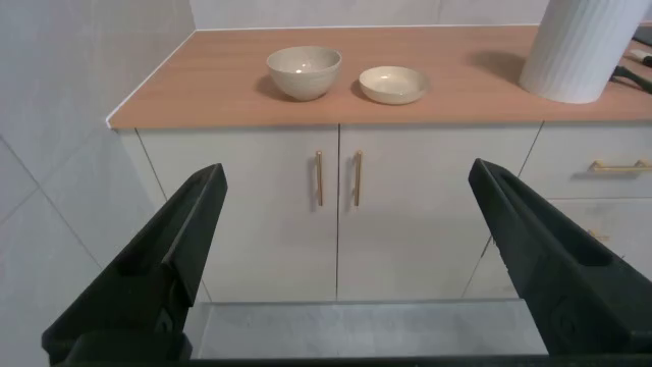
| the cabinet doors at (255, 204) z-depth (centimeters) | 74 |
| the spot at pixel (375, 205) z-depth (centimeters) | 75 |
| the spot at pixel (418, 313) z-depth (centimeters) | 114 |
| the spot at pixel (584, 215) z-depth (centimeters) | 79 |
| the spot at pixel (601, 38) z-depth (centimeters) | 55 |
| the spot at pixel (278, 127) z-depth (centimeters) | 60 |
